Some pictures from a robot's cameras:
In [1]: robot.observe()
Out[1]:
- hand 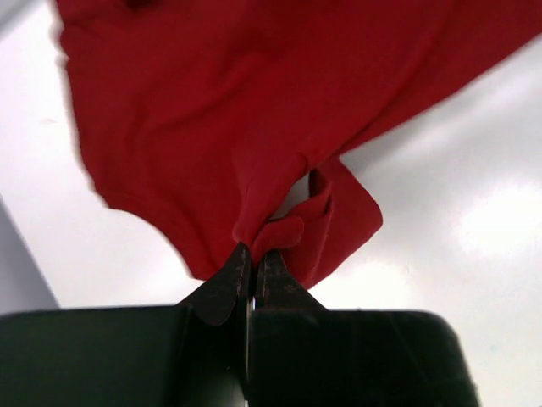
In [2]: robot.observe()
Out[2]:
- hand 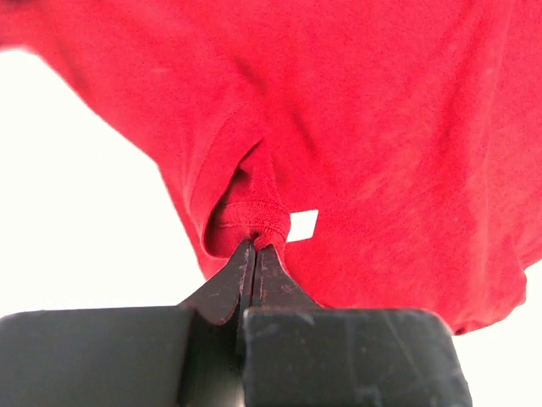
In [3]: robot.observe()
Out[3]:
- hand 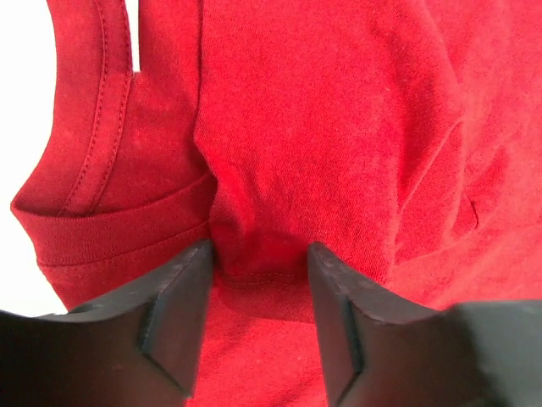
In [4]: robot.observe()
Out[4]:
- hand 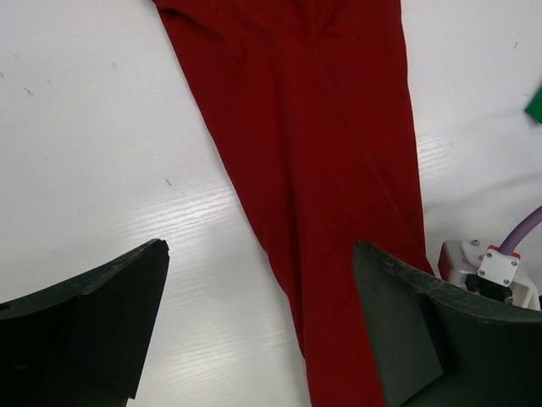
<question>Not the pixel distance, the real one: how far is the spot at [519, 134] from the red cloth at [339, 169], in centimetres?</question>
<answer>18.9 cm</answer>
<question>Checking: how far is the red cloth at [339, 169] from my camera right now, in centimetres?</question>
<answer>30.1 cm</answer>
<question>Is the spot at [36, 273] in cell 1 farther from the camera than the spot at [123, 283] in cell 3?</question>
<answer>Yes</answer>
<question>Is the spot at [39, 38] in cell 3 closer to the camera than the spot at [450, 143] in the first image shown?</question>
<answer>Yes</answer>
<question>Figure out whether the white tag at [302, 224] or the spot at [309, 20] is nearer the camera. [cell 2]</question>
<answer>The spot at [309, 20]</answer>
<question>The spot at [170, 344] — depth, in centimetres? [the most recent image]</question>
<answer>29.4 cm</answer>
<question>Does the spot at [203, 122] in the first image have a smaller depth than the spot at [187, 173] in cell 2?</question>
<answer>No</answer>
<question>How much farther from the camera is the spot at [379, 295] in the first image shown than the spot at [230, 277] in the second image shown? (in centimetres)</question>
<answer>26.7 cm</answer>
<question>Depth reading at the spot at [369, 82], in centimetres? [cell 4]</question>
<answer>30.4 cm</answer>
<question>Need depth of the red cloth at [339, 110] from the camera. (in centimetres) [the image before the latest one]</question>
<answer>14.0 cm</answer>
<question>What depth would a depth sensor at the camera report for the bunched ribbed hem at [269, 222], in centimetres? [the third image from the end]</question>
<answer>15.1 cm</answer>
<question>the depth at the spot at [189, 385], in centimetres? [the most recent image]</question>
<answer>29.5 cm</answer>
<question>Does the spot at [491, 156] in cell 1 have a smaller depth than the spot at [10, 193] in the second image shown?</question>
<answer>No</answer>
